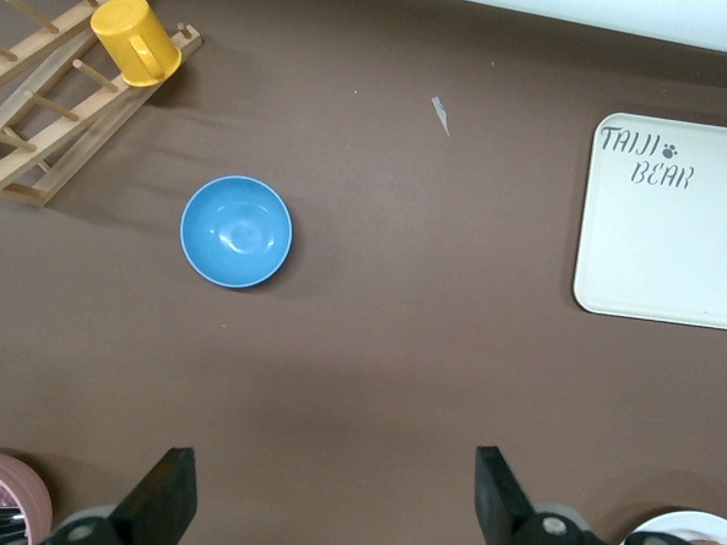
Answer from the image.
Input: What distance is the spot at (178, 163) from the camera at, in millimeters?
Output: The z-distance from the camera to the spot at (178, 163) is 623 millimeters.
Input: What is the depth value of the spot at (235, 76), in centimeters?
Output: Relative to the camera, the spot at (235, 76) sits at a depth of 62.2 centimeters.
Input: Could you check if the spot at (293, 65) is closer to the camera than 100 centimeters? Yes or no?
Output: Yes
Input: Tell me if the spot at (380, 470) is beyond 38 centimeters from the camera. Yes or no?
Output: Yes
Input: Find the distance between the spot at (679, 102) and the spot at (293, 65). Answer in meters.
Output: The spot at (679, 102) and the spot at (293, 65) sit about 0.513 meters from each other.
